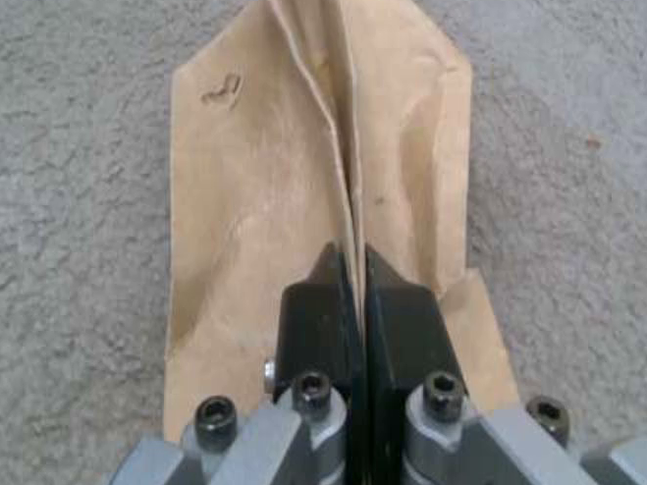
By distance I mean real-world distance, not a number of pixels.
Pixel (163, 62) and pixel (22, 245) sit about 0.076m from each other.
In this photo, of pixel (84, 440) and pixel (414, 263), the more distant one is pixel (414, 263).
Pixel (163, 62) sits 0.188m from the camera.
From the viewpoint of this photo, pixel (421, 239) is 0.159m away.
The range from the camera to pixel (22, 245) is 0.143m.
Pixel (236, 153) appears at a camera distance of 0.160m.
Pixel (10, 438) has a depth from the camera of 0.119m.
